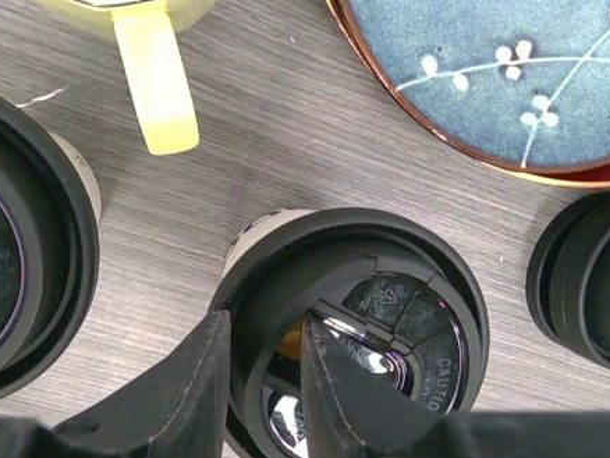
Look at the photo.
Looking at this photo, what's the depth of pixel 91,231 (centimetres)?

13.9

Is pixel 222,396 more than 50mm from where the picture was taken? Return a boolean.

True

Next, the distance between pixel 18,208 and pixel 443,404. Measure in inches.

4.9

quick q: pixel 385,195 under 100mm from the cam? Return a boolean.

False

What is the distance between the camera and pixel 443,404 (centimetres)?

15.7

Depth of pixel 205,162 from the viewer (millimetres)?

249

